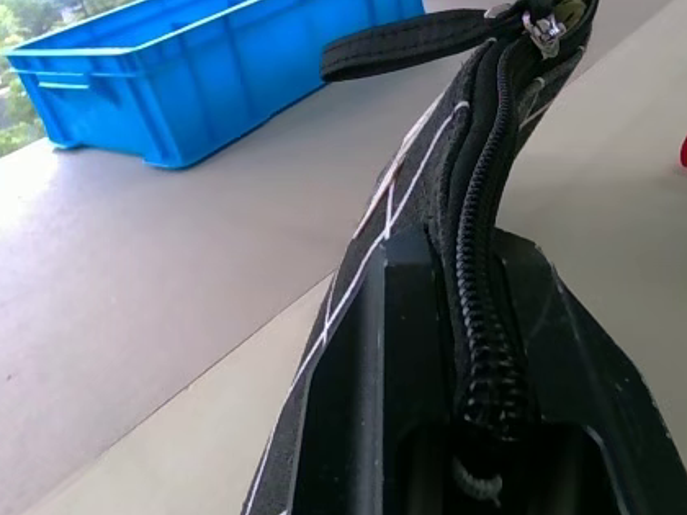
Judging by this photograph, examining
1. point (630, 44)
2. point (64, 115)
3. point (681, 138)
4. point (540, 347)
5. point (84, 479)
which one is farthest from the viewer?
point (64, 115)

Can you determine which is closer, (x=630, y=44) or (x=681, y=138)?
(x=681, y=138)

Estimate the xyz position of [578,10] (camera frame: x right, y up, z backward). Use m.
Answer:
(0.046, 0.048, -0.121)

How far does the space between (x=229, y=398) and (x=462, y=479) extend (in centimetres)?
15.6

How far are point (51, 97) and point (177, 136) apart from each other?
0.478 feet

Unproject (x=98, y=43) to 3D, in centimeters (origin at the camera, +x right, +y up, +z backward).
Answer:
(-22.1, 19.4, -59.3)

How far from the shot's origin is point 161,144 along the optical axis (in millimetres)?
432

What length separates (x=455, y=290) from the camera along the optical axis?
69 millimetres

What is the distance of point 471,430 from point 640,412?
0.017 m

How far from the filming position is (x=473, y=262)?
72 millimetres

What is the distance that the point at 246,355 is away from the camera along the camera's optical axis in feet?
0.743

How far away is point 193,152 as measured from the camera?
43.7 cm

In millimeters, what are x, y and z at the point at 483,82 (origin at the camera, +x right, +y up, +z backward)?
(24, 30, -108)

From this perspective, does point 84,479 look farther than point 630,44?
No

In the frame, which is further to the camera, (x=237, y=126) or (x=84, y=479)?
(x=237, y=126)

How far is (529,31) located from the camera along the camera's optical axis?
11.7 centimetres

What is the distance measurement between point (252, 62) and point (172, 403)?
306 mm

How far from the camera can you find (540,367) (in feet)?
0.210

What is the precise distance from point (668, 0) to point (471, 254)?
1.494 ft

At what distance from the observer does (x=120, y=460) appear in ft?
0.654

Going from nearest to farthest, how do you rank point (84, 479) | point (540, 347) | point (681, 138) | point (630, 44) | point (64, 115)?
point (540, 347), point (84, 479), point (681, 138), point (630, 44), point (64, 115)

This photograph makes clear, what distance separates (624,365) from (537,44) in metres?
0.074

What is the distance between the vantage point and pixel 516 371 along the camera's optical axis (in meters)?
0.062
